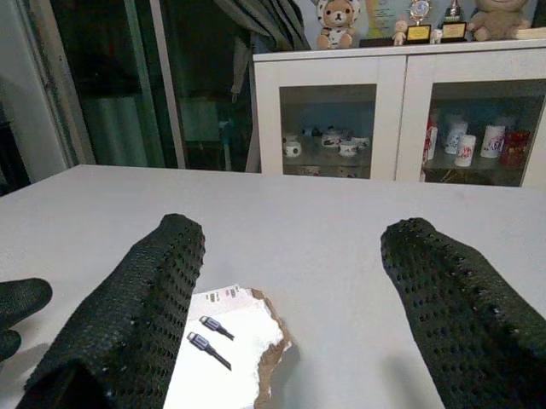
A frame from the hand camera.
[request] Checking: how far is the point at (263,101) from my camera right now?
[reply] About 90.1 centimetres.
[request] Let me know the depth of the point at (485,361).
[reply] About 6.2 centimetres.
[request] Please report the distance between the lens and the point at (248,301).
[reply] About 23.6 centimetres.
[request] Looking at this photo, what's the depth of the point at (390,174)?
[reply] About 89.4 centimetres.
[request] whether the point at (294,164) is farther from the viewer than the point at (35,387)
Write 1 for yes and 0 for no.
[reply] 1
